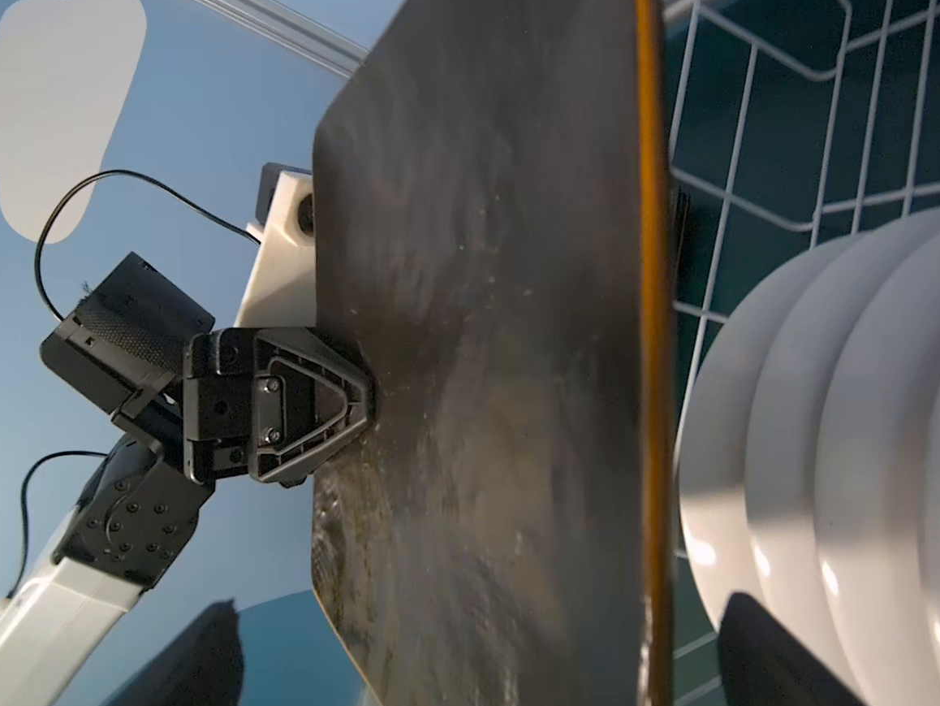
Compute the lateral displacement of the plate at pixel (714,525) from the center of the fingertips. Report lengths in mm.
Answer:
right 93mm
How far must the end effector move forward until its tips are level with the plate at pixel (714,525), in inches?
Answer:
3.3in
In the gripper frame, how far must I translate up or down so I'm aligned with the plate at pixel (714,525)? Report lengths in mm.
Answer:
down 68mm
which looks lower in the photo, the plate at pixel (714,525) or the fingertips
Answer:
the fingertips
